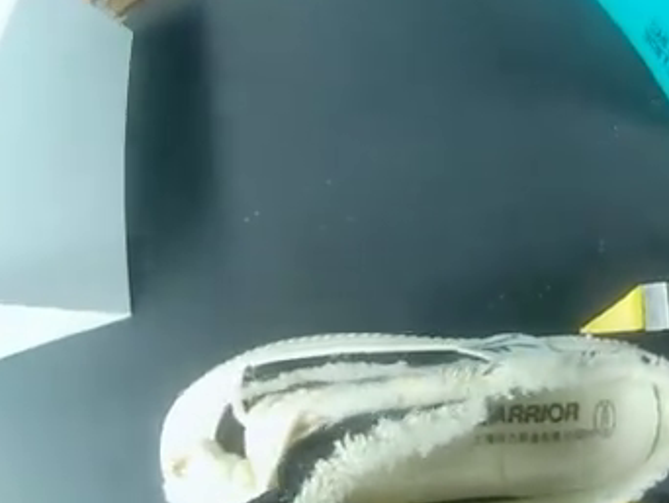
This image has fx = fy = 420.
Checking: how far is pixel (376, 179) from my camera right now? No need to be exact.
Maybe 23 cm.

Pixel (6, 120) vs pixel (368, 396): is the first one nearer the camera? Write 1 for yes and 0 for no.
0

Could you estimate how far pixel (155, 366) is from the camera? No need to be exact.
It's 25 cm away.

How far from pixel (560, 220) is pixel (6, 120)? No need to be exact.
I'd say 32 cm.

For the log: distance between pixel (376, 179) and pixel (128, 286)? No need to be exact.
18 cm

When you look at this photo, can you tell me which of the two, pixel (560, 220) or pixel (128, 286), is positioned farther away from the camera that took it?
Looks like pixel (128, 286).

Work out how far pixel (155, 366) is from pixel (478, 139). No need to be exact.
roughly 25 cm

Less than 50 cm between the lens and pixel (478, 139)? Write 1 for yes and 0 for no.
1

